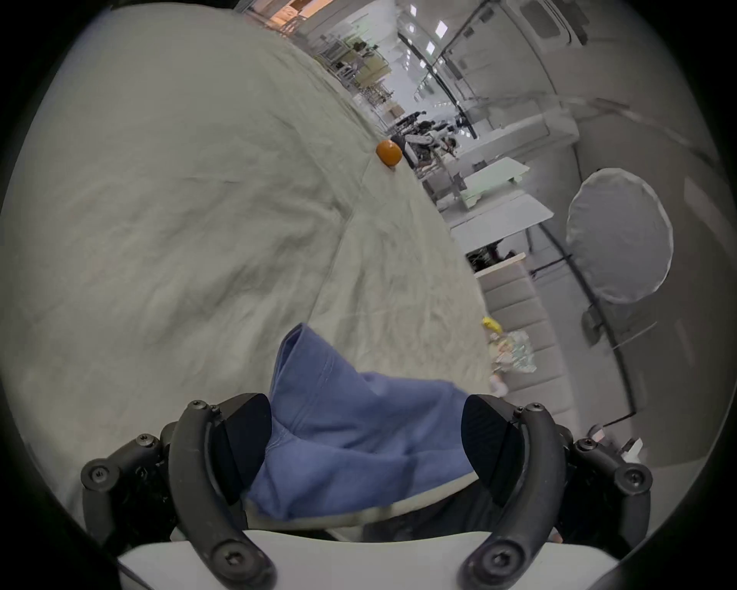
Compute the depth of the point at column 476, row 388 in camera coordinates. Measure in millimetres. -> Approximately 454 mm.
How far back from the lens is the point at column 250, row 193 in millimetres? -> Approximately 123 mm.
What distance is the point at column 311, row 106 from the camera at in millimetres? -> Approximately 258 mm.
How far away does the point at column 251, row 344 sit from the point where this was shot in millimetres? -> Approximately 97 mm.
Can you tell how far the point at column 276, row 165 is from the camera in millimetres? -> Approximately 153 mm.
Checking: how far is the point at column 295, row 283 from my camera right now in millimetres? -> Approximately 136 mm.
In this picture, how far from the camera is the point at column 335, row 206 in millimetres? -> Approximately 209 mm.
